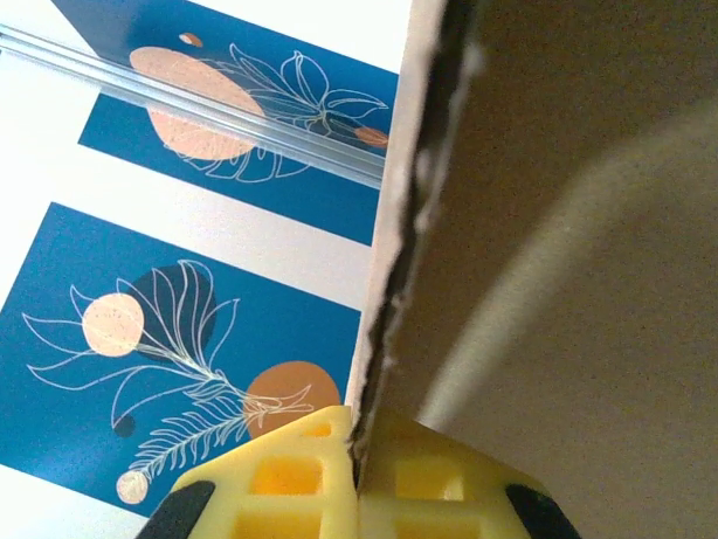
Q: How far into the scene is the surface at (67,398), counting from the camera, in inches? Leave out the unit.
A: 28.7
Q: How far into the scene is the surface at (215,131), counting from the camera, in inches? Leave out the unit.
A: 31.1
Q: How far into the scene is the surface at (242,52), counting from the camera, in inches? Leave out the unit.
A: 22.8
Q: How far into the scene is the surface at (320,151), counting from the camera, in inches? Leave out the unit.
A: 30.5
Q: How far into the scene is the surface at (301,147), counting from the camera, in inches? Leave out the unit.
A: 30.5
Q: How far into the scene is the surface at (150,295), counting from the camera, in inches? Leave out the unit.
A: 29.6
